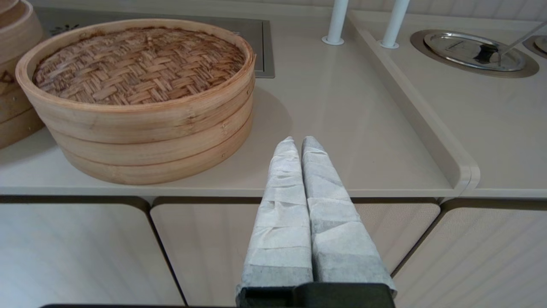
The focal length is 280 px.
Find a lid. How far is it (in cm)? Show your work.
Position in the image: (136, 64)
Opposite edges: (34, 73), (244, 58)
Size in the image = sqrt((244 - 34)**2 + (73 - 58)**2) = 211 px
Physical size ~ 24.5 cm
Distance from the camera = focal length * physical size / size in the image = 280 * 24.5 / 211 = 32.5 cm
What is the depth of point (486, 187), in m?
0.359
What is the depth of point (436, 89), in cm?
54.6
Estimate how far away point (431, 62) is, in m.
0.634
